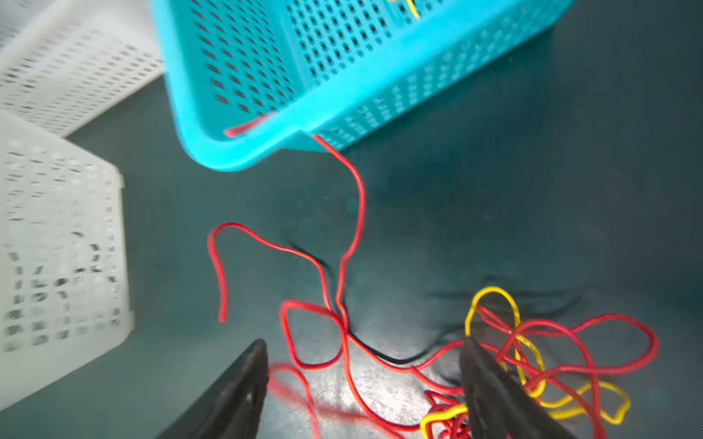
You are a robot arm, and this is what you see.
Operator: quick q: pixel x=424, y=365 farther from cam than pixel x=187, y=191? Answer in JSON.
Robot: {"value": false}
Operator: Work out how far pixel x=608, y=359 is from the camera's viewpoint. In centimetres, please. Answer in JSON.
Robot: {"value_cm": 14.3}
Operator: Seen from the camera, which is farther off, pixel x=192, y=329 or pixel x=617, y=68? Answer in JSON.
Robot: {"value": "pixel x=192, y=329"}
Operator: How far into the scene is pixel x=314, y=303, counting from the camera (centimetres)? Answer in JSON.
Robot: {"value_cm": 20.5}
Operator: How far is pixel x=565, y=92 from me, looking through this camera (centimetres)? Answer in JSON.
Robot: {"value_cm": 16.5}
